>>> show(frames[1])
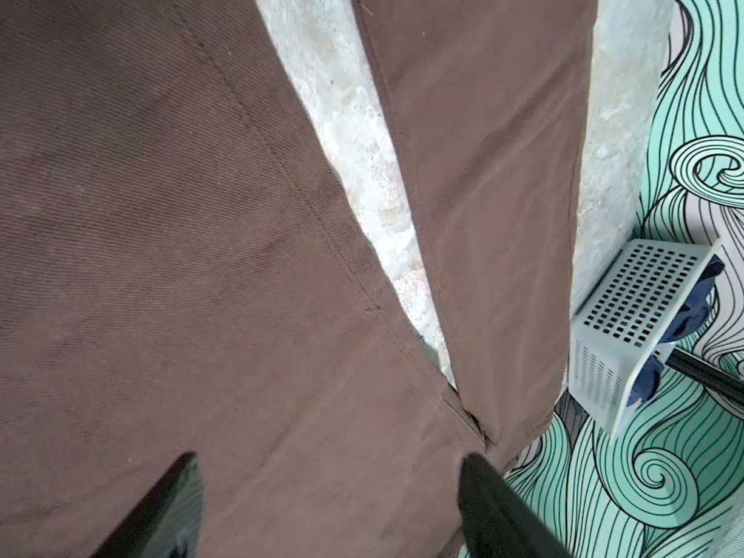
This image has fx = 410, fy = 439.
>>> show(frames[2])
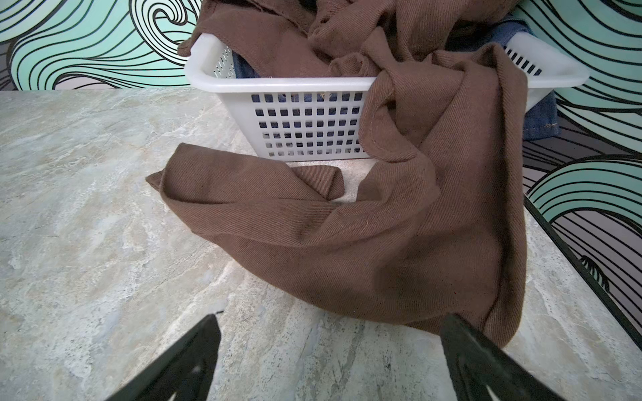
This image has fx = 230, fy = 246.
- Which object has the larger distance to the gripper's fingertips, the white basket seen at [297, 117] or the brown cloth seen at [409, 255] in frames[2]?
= white basket
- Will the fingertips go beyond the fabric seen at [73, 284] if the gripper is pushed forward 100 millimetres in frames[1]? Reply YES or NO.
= YES
